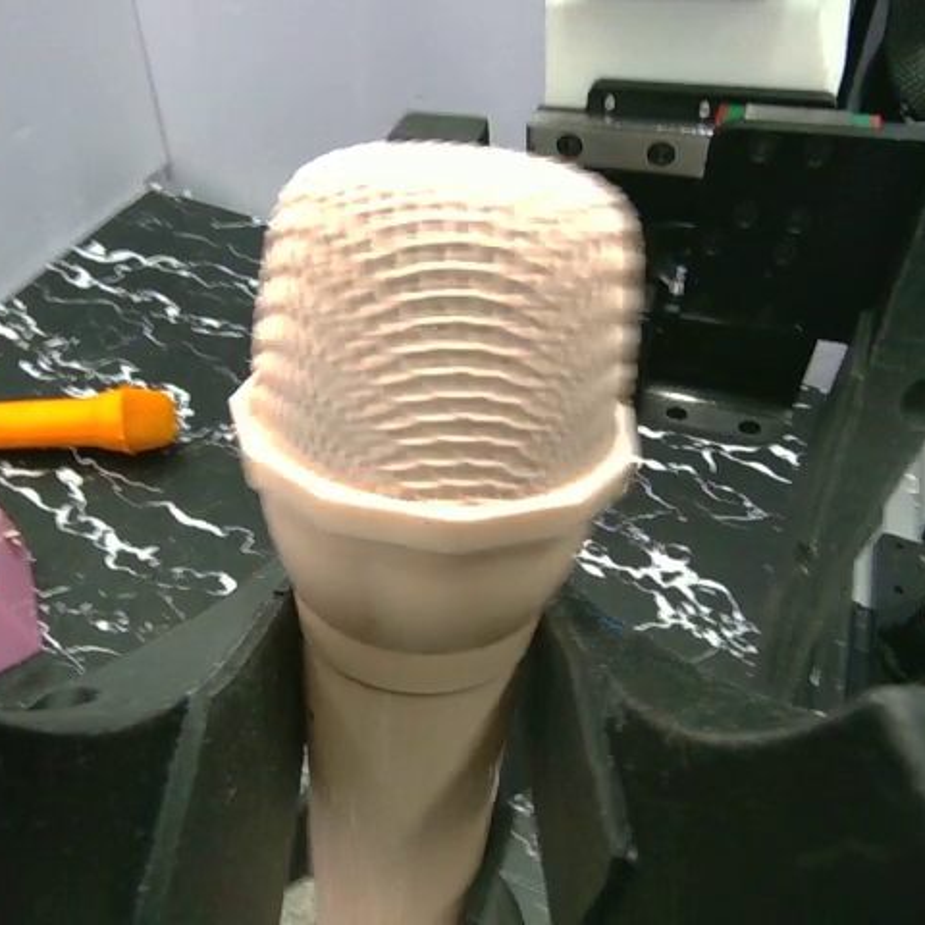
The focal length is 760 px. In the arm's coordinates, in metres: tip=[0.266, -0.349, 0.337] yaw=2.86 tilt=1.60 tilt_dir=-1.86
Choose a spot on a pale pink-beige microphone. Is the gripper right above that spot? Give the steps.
Pale pink-beige microphone: pixel (434, 422)
Where the gripper would land: (383, 910)
Error right in the picture: about -0.001 m
Error up in the picture: about -0.026 m (as if seen from straight overhead; perspective puts the point's pixel above the landing spot)
Picture right, in the arm's axes = (cos(yaw), sin(yaw)) = (cos(2.86), sin(2.86)) = (-0.961, 0.278)
Picture up, in the arm's axes = (-sin(yaw), cos(yaw)) = (-0.278, -0.961)
Move = error right * picture right + error up * picture up = -0.001 * (-0.961, 0.278) + (-0.026) * (-0.278, -0.961) = (0.008, 0.025) m
Goal = tip + move = (0.266, -0.349) + (0.008, 0.025) = (0.274, -0.324) m
Length of the move = sqrt(0.008^2 + 0.025^2) = 0.026 m
Lined up (within 0.02 m)? 0.026 >= 0.02, so no
